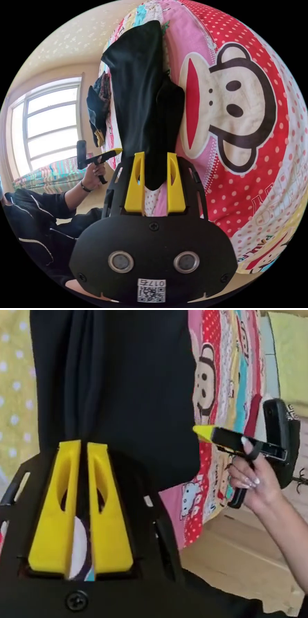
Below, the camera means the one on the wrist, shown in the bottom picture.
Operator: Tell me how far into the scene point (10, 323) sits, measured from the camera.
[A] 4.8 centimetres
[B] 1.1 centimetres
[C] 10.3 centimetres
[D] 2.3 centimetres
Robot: C
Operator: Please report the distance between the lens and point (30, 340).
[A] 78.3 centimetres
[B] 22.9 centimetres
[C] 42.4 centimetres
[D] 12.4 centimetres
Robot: D
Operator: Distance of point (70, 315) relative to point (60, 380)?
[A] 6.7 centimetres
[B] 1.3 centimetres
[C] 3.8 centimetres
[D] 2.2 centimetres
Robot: A
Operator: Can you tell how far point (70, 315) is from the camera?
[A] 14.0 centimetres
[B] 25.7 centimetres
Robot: A
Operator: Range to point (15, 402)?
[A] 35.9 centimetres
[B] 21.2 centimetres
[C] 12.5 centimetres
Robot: C
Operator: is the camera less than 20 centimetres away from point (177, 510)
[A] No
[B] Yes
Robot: A
